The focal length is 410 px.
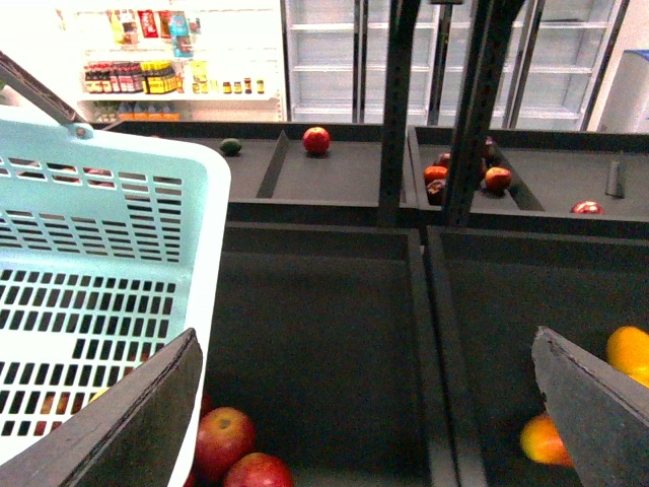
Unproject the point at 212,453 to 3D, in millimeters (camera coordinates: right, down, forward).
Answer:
(-120, 219, 429)

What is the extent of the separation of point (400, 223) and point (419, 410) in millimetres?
469

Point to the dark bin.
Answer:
[325,305]

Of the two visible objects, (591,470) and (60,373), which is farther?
(60,373)

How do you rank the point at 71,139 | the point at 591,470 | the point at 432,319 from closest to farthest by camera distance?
the point at 591,470 → the point at 71,139 → the point at 432,319

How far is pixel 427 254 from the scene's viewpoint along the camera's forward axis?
2.632 feet

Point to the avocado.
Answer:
(231,147)

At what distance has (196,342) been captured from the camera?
0.319 ft

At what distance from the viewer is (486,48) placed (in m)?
0.685

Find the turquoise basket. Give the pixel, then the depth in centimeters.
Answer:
(113, 194), 38.1 centimeters

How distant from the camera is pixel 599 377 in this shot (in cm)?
7.8

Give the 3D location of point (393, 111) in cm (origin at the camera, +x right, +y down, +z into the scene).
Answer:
(12.8, -25.6, 75.1)

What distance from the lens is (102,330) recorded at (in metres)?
0.443

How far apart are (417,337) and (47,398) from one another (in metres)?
0.481

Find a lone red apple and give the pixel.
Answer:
[316,140]

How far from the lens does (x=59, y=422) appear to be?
40.0cm

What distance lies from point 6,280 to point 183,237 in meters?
0.215

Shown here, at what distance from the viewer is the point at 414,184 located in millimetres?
1003

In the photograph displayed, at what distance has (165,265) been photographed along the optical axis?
474 mm

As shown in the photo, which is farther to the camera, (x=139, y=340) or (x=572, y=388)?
(x=139, y=340)

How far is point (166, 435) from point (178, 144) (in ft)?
1.026
